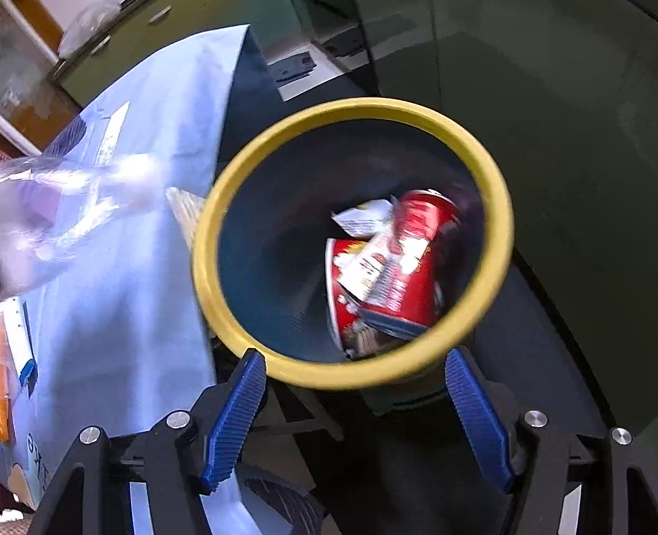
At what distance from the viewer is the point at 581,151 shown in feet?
1.145

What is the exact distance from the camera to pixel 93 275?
21.9cm

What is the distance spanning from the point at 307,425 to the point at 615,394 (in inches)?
29.43

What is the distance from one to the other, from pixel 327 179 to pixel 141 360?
9.69 inches

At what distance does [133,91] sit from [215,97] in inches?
5.59

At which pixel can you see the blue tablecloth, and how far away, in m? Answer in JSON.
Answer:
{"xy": [133, 270], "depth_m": 0.202}

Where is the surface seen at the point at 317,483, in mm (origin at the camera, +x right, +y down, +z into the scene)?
(-39, 562, 716)

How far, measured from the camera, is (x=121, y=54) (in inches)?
46.26

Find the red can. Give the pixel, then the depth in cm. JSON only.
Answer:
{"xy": [407, 254], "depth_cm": 23.4}

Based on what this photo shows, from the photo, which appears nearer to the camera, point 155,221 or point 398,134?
point 155,221

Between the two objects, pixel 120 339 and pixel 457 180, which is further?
pixel 457 180

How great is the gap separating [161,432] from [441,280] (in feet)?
0.732

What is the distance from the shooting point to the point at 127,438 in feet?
0.231

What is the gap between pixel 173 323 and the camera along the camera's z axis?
19.9 cm

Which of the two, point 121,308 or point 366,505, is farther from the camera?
point 366,505

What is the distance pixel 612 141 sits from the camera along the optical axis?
0.275 metres

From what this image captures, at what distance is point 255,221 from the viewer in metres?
0.304

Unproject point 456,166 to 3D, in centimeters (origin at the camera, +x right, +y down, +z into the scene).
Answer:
(9.8, -7.9, 23.1)

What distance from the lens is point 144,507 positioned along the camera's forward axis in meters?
0.133
